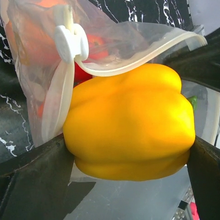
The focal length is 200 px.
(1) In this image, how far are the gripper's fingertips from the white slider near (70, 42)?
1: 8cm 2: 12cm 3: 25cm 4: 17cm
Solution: 1
